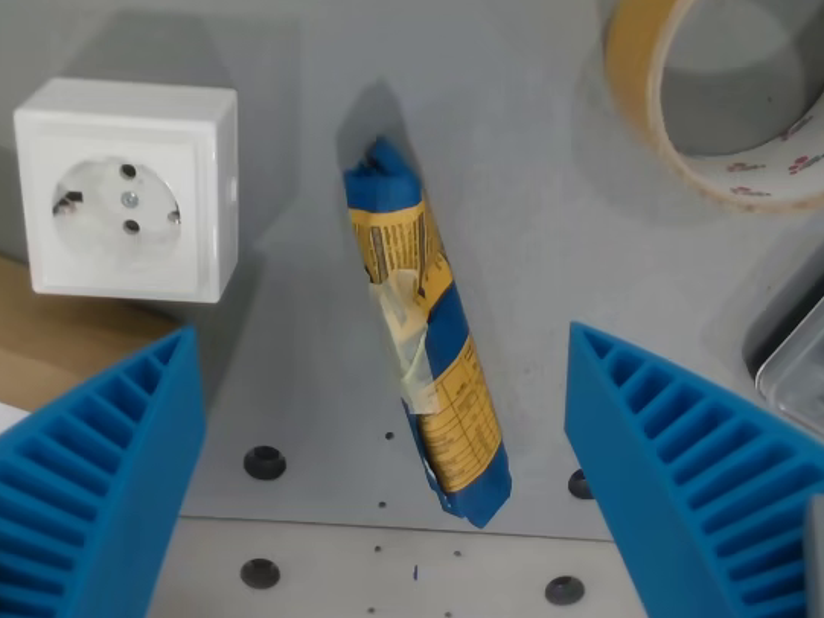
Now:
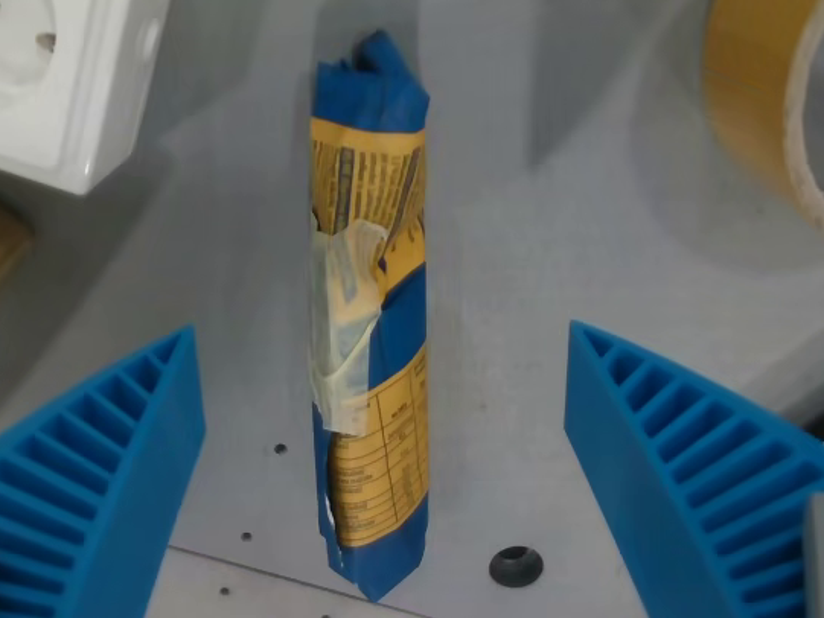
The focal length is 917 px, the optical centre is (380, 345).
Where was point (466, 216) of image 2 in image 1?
[475, 241]
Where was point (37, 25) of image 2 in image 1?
[165, 208]
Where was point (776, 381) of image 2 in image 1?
[743, 298]
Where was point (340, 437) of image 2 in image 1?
[423, 417]
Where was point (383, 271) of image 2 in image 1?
[423, 297]
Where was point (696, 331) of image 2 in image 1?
[669, 277]
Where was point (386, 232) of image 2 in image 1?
[416, 271]
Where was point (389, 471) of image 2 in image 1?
[465, 432]
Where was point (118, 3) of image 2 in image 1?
[210, 182]
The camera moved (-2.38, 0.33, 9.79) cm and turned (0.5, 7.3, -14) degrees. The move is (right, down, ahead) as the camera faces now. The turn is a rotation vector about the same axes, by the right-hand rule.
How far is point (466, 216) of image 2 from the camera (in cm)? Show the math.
Same point in image 1: (475, 241)
Lens distortion: small
Corrected for the turn = (475, 241) rotated by (-0.5, -7.3, 14) degrees = (380, 261)
Parallax in x = 380 - 466 = -86 px
Pixels from centre = 380 - 380 = 0 px
Depth = (focal length · move right - pixels from centre · move ahead) / parallax = (917 · (-2.38) - 0 · 9.79) / (-86) = (-2182.46 - 0) / (-86) = -2182.46 / (-86) = 25.4 cm
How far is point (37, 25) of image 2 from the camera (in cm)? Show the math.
Same point in image 1: (165, 208)
Lens distortion: small
Corrected for the turn = (165, 208) rotated by (-0.5, -7.3, 14) degrees = (80, 147)
Parallax in y = 147 - 25 = 122 px
Pixels from centre = 147 - 345 = -198 px
Depth = (focal length · move down - pixels from centre · move ahead) / parallax = (917 · 0.33 - (-198) · 9.79) / 122 = (302.61 - (-1938.42)) / 122 = 2241.03 / 122 = 18.4 cm
